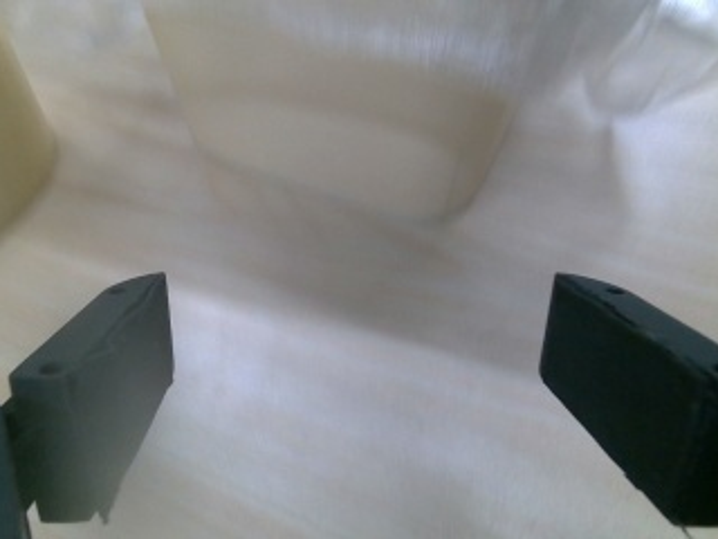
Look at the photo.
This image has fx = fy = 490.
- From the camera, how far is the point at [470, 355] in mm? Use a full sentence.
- The point at [470, 355] has a depth from the camera of 176 millimeters.
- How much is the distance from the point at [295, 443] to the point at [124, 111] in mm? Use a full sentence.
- The point at [295, 443] and the point at [124, 111] are 203 millimeters apart.
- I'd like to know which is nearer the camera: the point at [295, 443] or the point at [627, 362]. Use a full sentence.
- Of the point at [295, 443] and the point at [627, 362], the one in front from the camera's view is the point at [627, 362].
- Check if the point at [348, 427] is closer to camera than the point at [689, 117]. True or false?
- true
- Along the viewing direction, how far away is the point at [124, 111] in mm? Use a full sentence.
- From where the picture was taken, the point at [124, 111] is about 254 millimeters away.
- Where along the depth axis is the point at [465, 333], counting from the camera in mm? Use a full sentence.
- From the viewpoint of this photo, the point at [465, 333] is 181 millimeters away.
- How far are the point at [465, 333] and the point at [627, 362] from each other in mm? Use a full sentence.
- The direct distance between the point at [465, 333] and the point at [627, 362] works out to 100 millimeters.
